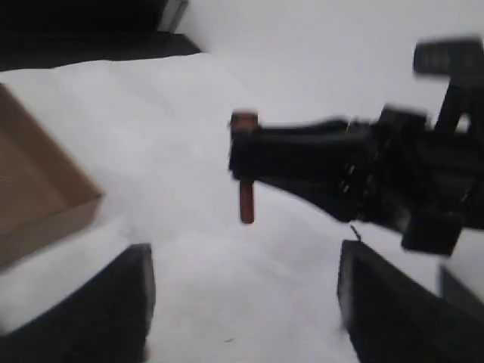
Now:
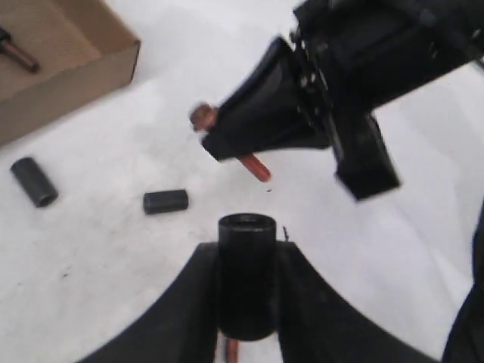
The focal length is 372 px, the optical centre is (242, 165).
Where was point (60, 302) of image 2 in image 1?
out of view
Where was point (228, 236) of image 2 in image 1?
moved
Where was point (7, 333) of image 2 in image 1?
out of view
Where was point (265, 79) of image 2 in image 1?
moved
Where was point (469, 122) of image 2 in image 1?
out of view
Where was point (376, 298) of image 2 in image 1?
out of view
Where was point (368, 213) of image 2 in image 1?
hidden
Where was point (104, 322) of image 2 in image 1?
out of view
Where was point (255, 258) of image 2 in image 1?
moved
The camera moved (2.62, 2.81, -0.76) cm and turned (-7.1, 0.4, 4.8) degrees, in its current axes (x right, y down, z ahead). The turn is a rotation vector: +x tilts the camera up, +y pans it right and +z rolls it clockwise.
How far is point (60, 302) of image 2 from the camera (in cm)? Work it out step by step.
Same point in image 1: out of view, so can't triangulate
Depth ≈ 24.7 cm
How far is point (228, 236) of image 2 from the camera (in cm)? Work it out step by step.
Same point in image 1: it moved, so can't triangulate
Depth ≈ 10.4 cm
